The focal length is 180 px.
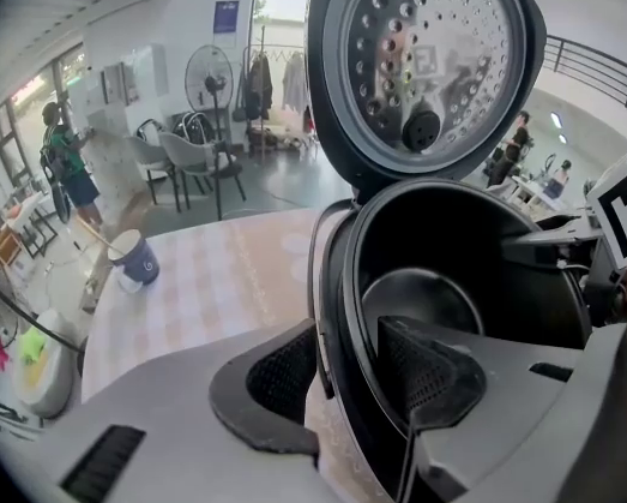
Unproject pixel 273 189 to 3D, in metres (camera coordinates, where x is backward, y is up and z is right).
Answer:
(-1.925, 0.673, -0.446)

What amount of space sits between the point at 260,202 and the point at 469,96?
1.826 metres

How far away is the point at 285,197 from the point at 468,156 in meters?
1.806

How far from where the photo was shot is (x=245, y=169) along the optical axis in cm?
217.4

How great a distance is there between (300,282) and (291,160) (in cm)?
249.9

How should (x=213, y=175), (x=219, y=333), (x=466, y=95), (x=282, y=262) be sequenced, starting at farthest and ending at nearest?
(x=213, y=175), (x=282, y=262), (x=219, y=333), (x=466, y=95)

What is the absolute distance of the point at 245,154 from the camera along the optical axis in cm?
247.4

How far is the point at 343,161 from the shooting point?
144 mm

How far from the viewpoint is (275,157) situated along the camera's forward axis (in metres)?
2.432

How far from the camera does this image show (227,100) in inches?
75.69

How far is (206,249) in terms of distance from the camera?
369 millimetres

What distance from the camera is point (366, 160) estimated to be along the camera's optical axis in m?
0.148

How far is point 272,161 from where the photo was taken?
7.719ft

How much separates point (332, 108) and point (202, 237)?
39.1 cm

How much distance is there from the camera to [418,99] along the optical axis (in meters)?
0.114

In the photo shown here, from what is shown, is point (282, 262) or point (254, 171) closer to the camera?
point (282, 262)

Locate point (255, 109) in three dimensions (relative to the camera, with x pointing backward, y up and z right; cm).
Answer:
(-194.9, 179.7, -81.7)

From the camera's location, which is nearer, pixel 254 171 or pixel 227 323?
pixel 227 323

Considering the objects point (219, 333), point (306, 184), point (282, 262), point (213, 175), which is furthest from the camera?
point (306, 184)

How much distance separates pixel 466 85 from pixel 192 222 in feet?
6.120

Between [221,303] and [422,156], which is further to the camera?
[221,303]

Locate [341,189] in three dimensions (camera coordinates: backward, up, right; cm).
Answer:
(-200.7, 72.4, 31.0)

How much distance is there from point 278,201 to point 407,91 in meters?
1.776
